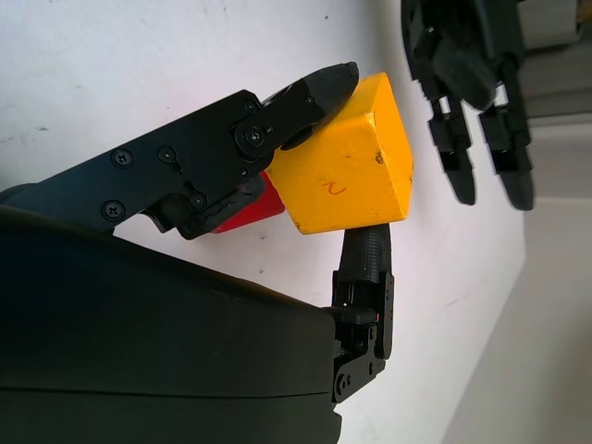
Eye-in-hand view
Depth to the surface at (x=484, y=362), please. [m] Roughly 0.780 m
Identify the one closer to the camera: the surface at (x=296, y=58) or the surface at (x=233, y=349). The surface at (x=233, y=349)
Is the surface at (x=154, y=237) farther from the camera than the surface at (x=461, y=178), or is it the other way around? The surface at (x=461, y=178)
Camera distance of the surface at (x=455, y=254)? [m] Roughly 0.583 m
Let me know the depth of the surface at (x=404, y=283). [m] Roughly 0.462 m
